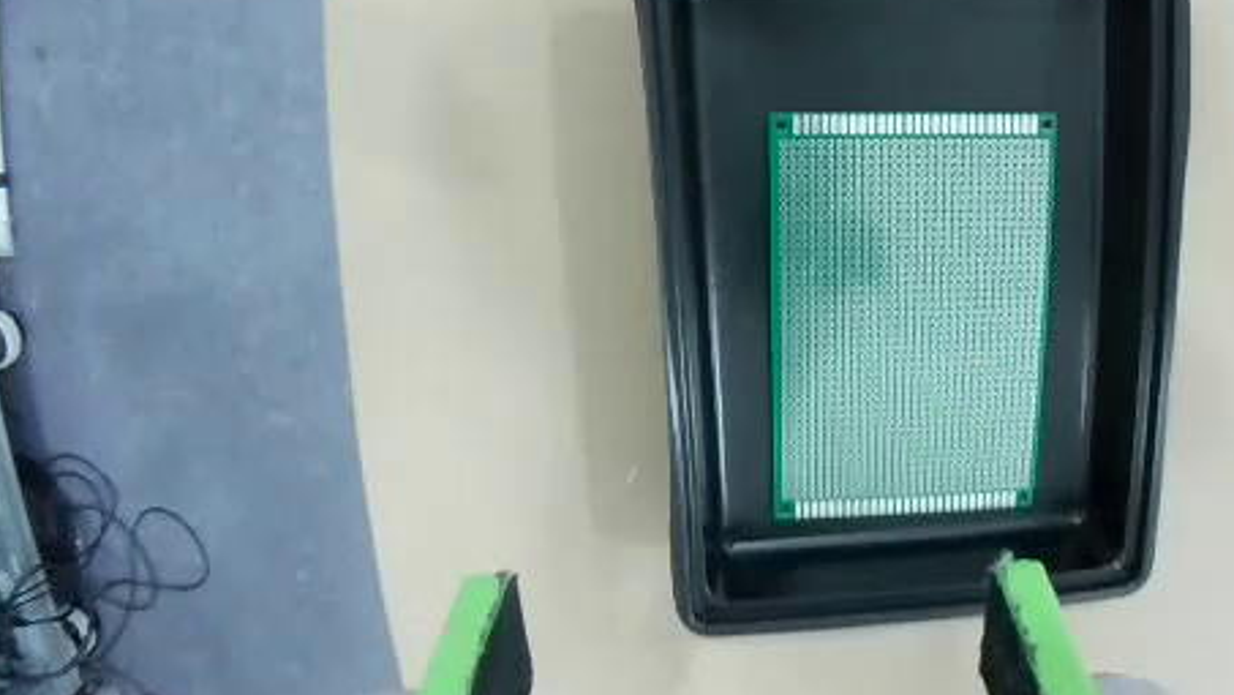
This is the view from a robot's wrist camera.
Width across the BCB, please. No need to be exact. 79 mm
